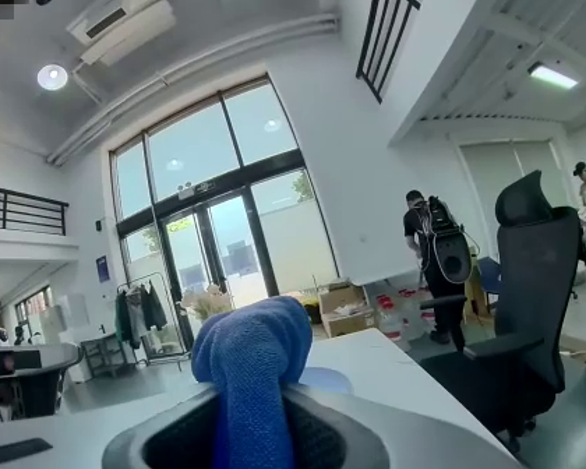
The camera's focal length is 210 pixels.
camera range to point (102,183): 3.06 m
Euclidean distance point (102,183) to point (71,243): 1.36 m
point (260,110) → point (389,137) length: 2.12 m
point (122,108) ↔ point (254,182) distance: 2.98 m
